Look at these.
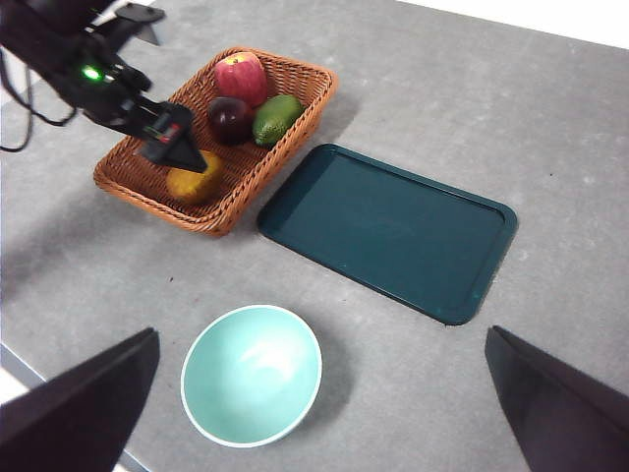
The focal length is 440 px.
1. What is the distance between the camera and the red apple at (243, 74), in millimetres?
~579mm
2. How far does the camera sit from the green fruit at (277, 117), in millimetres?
~550mm
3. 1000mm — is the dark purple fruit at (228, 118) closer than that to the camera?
Yes
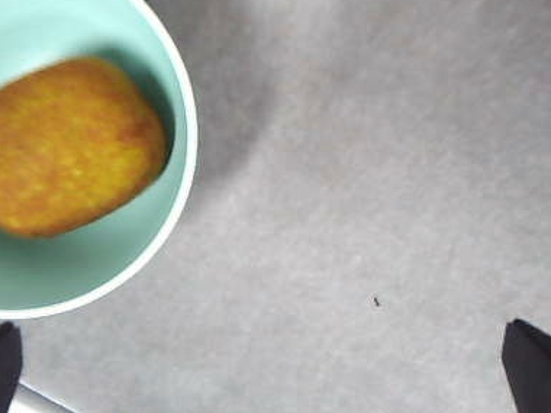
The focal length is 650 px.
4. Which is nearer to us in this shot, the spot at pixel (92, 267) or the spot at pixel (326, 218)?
The spot at pixel (92, 267)
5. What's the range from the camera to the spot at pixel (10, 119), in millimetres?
~213mm
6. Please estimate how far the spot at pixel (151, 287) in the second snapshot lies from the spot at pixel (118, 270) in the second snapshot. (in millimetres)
~56mm
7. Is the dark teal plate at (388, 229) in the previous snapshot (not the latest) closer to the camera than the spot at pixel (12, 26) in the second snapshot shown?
No
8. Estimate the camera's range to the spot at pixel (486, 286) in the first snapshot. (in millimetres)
~451mm
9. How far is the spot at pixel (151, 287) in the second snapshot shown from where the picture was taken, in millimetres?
~271mm
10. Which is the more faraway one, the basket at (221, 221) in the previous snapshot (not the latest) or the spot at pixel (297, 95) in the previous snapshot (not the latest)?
The spot at pixel (297, 95) in the previous snapshot (not the latest)
